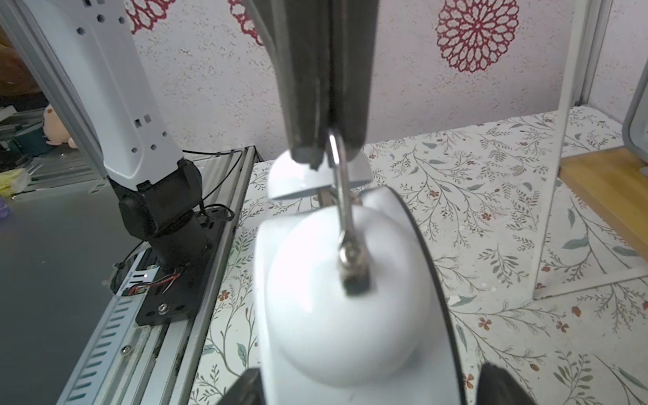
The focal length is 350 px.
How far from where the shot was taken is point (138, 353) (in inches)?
16.95

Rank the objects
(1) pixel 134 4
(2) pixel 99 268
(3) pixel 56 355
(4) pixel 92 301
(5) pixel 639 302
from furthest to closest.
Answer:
(1) pixel 134 4 > (2) pixel 99 268 > (4) pixel 92 301 > (3) pixel 56 355 > (5) pixel 639 302

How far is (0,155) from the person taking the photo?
1.028m

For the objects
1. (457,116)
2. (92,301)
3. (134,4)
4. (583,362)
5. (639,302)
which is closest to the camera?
(583,362)

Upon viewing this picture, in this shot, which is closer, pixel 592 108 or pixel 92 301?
pixel 92 301

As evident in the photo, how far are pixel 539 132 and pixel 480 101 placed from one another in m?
0.163

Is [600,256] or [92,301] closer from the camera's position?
[600,256]

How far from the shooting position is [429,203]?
1.731 ft

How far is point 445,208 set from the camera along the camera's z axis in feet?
1.678

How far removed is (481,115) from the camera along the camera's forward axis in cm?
75.9

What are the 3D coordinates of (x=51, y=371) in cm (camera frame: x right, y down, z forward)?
(-29.6, 17.4, 44.1)

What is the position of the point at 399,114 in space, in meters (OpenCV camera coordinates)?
(0.172, -0.184, 0.759)

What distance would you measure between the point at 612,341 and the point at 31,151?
122.3 cm

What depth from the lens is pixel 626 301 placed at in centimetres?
33.4

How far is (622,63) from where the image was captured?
0.599m

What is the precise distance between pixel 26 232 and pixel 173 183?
1.397 feet

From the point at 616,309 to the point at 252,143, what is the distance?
2.272ft

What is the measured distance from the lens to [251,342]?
1.337 feet

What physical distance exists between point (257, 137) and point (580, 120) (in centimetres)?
67.5

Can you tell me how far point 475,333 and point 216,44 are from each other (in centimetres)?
63.6

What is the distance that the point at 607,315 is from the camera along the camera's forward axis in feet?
1.076

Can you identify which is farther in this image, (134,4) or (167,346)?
(134,4)

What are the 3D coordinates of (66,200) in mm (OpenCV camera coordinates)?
(-489, -4, 758)
